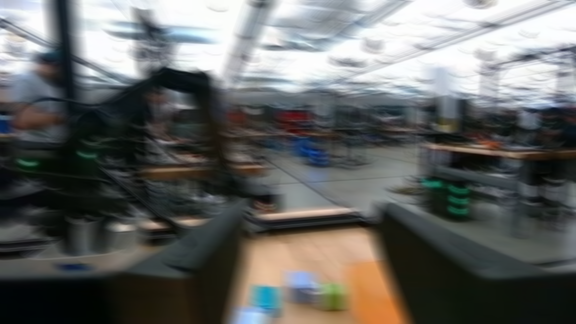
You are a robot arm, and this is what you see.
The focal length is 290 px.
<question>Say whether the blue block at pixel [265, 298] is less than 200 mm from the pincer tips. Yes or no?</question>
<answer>no</answer>
